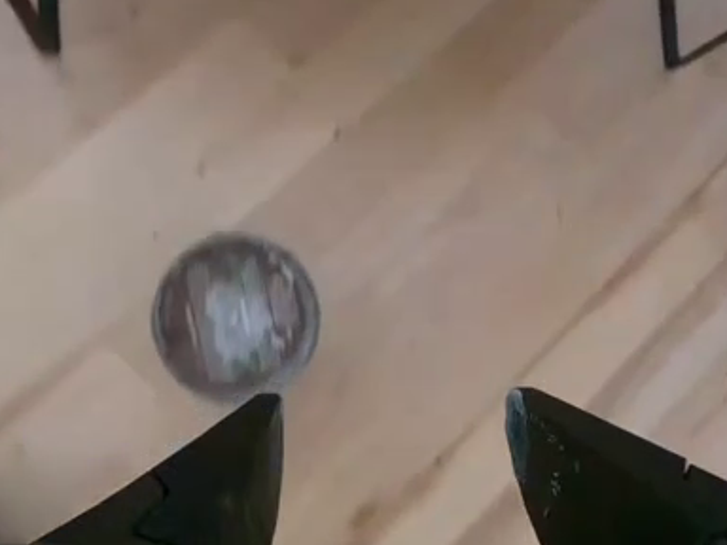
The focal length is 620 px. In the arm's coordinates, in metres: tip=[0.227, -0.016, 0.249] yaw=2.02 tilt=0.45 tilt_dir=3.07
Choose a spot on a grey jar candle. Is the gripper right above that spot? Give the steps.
Grey jar candle: pixel (237, 315)
Spot straight below the gripper: (268, 361)
Offset right in the image ≈ -0.014 m
Offset up in the image ≈ 0.022 m
Image right, in the arm's axes = (cos(yaw), sin(yaw)) = (cos(2.02), sin(2.02)) = (-0.434, 0.901)
Image up, in the arm's axes = (-sin(yaw), cos(yaw)) = (-0.901, -0.434)
Move = offset right × image right + offset up × image up = -0.014 × (-0.434, 0.901) + 0.022 × (-0.901, -0.434) = (-0.014, -0.022) m
Goal = tip + move = (0.227, -0.016) + (-0.014, -0.022) = (0.213, -0.038) m
Length of the move = √((-0.014)² + (-0.022)²) = 0.026 m
Lined up (within 0.02 m)? 0.026 ≥ 0.02, so no
